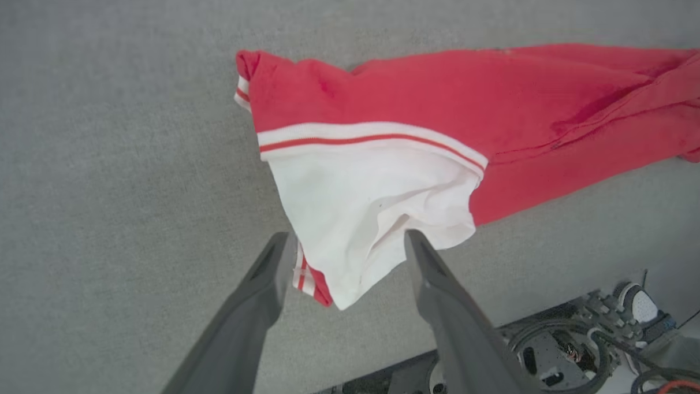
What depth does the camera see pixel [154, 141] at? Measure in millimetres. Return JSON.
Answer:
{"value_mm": 197}
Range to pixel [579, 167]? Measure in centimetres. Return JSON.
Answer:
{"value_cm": 24.0}
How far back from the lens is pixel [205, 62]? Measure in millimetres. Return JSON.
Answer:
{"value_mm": 197}
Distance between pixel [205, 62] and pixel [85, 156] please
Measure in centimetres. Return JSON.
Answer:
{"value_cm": 10.7}
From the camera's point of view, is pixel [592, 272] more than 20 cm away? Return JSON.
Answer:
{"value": true}
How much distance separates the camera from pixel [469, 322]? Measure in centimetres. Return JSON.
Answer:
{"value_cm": 6.4}
